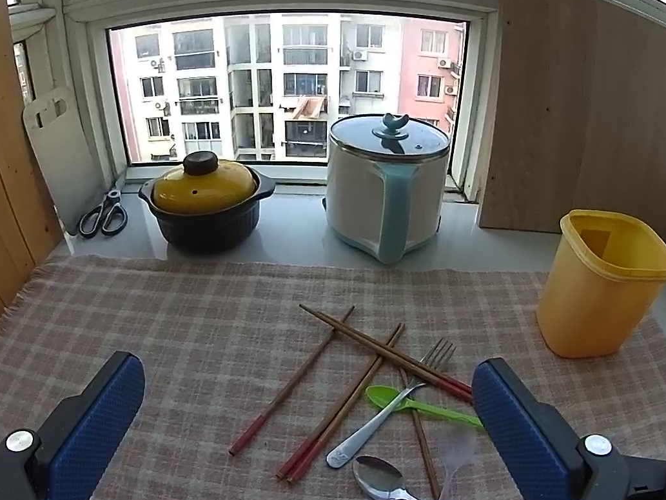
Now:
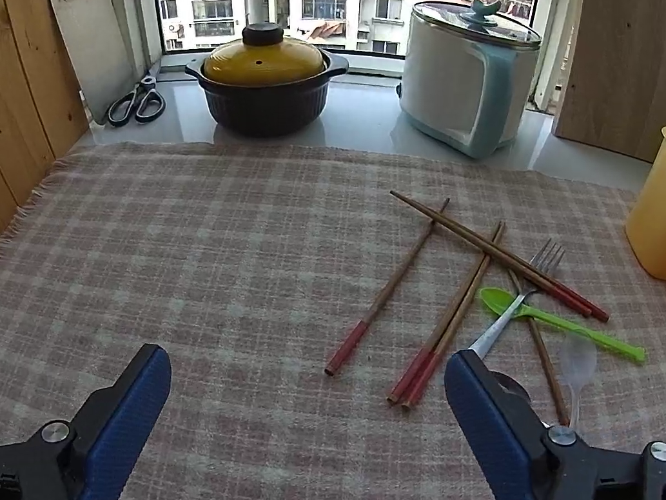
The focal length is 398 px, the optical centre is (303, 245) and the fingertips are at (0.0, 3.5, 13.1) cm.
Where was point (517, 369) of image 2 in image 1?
[395, 453]
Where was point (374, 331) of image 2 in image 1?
[272, 422]
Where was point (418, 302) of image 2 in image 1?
[311, 399]
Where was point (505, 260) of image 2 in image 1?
[396, 360]
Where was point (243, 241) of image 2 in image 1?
[178, 349]
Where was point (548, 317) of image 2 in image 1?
[431, 408]
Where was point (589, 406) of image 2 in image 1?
[466, 484]
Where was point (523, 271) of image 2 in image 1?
[412, 369]
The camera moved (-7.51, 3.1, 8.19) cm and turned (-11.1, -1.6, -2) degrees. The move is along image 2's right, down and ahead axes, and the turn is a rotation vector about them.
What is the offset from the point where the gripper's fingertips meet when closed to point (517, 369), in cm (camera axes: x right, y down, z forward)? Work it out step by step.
In image 1: (395, 453)
Lens distortion: too large to triangulate
Depth ≈ 25.6 cm
Right of the camera ≈ 16.0 cm
Down from the camera ≈ 9.3 cm
From the fingertips = (right, down, depth) - fingertips = (16.0, 9.3, 25.6) - (0.0, 3.5, 13.1) = (16.0, 5.8, 12.5) cm
If I closed now, would that point be between the fingertips? no
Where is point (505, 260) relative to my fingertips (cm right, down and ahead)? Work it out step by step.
In image 1: (396, 360)
Lens distortion: too large to triangulate
Depth ≈ 31.8 cm
Right of the camera ≈ 17.7 cm
Down from the camera ≈ 1.3 cm
From the fingertips = (right, down, depth) - fingertips = (17.7, 1.3, 31.8) - (0.0, 3.5, 13.1) = (17.7, -2.2, 18.7) cm
If I closed now, would that point be between the fingertips? no
